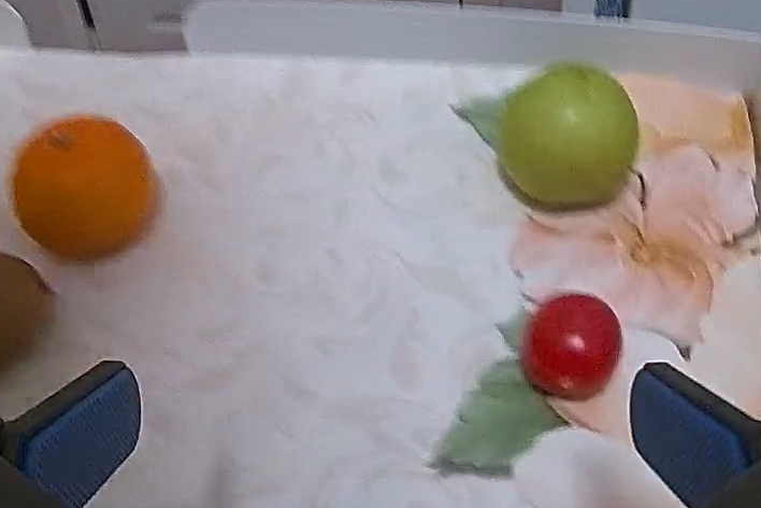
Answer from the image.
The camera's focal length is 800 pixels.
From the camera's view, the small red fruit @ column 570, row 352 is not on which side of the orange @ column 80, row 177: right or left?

left

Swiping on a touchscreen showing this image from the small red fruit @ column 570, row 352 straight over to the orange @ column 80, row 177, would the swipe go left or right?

left

